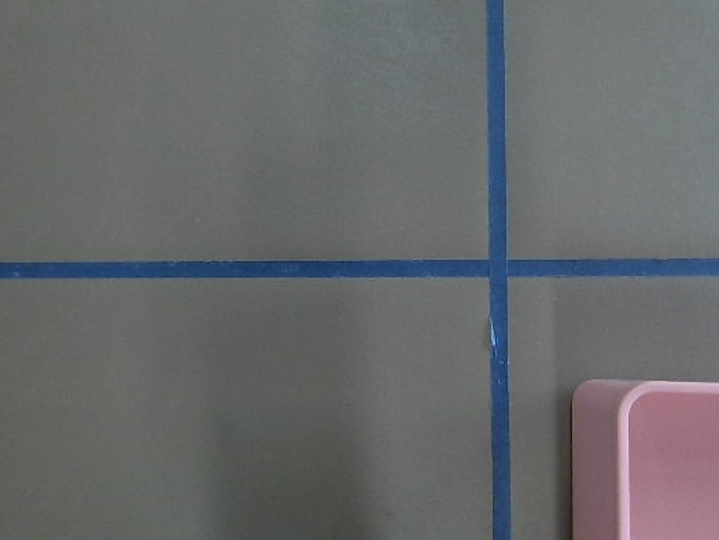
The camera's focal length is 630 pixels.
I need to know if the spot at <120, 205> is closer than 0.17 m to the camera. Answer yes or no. No
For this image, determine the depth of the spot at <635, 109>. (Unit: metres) 0.369 m
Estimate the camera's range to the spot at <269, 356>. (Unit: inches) 14.6 in
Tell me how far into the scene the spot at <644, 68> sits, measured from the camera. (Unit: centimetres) 37.0 cm
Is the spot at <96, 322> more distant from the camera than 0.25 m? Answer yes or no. Yes
